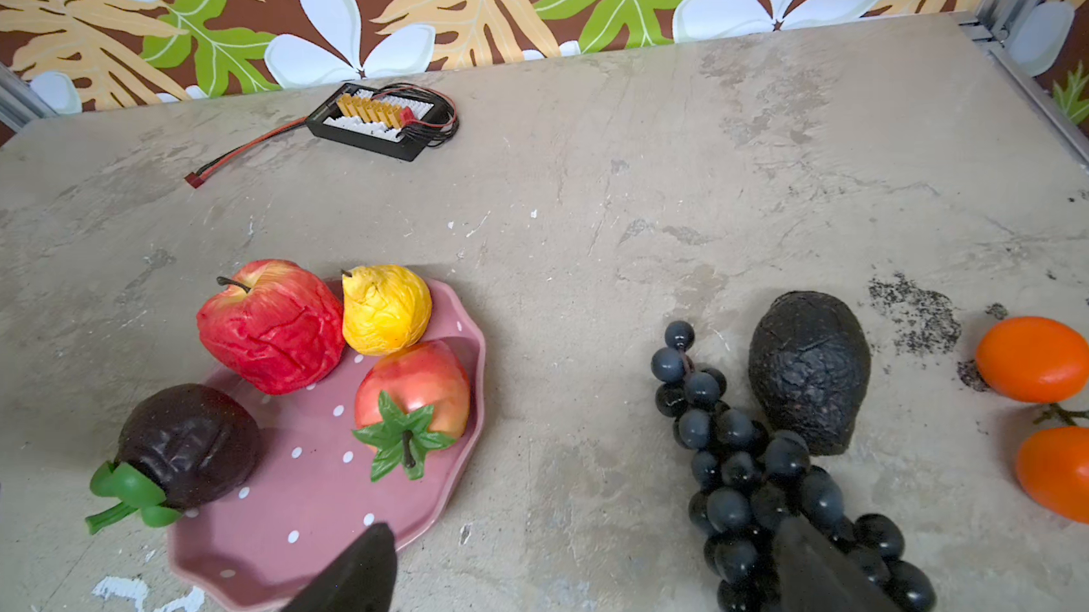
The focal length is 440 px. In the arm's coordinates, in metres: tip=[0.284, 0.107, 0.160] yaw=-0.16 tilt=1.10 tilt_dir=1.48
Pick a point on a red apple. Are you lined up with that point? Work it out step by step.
Red apple: at (270, 324)
Going straight down, the gripper lands at: (624, 602)
Error right in the picture ≈ -0.188 m
Error up in the picture ≈ 0.119 m
Picture right, in the arm's axes = (cos(yaw), sin(yaw)) = (cos(-0.16), sin(-0.16)) = (0.987, -0.159)
Picture up, in the arm's axes = (-sin(yaw), cos(yaw)) = (0.159, 0.987)
Move = error right × picture right + error up × picture up = -0.188 × (0.987, -0.159) + 0.119 × (0.159, 0.987) = (-0.167, 0.147) m
Target = tip + move = (0.284, 0.107) + (-0.167, 0.147) = (0.117, 0.254) m
Length of the move = √((-0.167)² + 0.147²) = 0.222 m
Lined up (within 0.02 m)? 0.222 ≥ 0.02, so no
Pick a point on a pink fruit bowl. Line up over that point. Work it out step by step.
Pink fruit bowl: at (253, 545)
Going straight down, the gripper lands at: (624, 602)
Error right in the picture ≈ -0.205 m
Error up in the picture ≈ 0.025 m
Picture right, in the arm's axes = (cos(yaw), sin(yaw)) = (cos(-0.16), sin(-0.16)) = (0.987, -0.159)
Picture up, in the arm's axes = (-sin(yaw), cos(yaw)) = (0.159, 0.987)
Move = error right × picture right + error up × picture up = -0.205 × (0.987, -0.159) + 0.025 × (0.159, 0.987) = (-0.198, 0.057) m
Target = tip + move = (0.284, 0.107) + (-0.198, 0.057) = (0.086, 0.164) m
Length of the move = √((-0.198)² + 0.057²) = 0.206 m
Lined up before the move (within 0.02 m)? 0.206 ≥ 0.02, so no
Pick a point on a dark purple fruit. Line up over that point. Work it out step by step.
Dark purple fruit: at (878, 534)
Going straight down, the gripper lands at: (624, 602)
Error right in the picture ≈ 0.107 m
Error up in the picture ≈ 0.018 m
Picture right, in the arm's axes = (cos(yaw), sin(yaw)) = (cos(-0.16), sin(-0.16)) = (0.987, -0.159)
Picture up, in the arm's axes = (-sin(yaw), cos(yaw)) = (0.159, 0.987)
Move = error right × picture right + error up × picture up = 0.107 × (0.987, -0.159) + 0.018 × (0.159, 0.987) = (0.108, 0.001) m
Target = tip + move = (0.284, 0.107) + (0.108, 0.001) = (0.392, 0.108) m
Length of the move = √(0.108² + 0.001²) = 0.108 m
Lined up before the move (within 0.02 m)? 0.108 ≥ 0.02, so no
